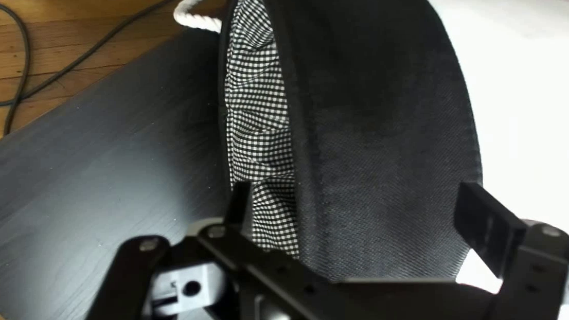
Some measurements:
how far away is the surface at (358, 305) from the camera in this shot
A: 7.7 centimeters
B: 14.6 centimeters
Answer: A
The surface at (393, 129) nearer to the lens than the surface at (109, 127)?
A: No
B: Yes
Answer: B
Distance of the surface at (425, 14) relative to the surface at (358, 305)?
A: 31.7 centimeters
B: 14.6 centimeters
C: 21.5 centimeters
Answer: C
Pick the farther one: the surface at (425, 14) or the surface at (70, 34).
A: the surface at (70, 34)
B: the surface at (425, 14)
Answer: A
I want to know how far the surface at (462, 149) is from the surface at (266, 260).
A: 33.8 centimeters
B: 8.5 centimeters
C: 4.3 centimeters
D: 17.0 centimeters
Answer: D
